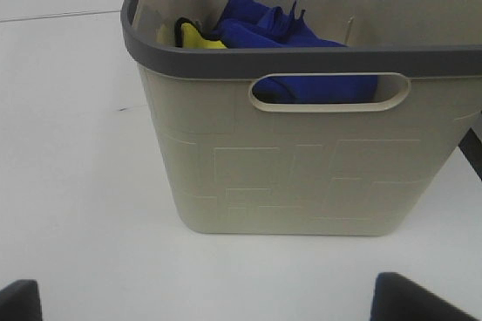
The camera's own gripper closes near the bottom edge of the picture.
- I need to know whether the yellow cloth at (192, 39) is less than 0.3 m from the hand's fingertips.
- No
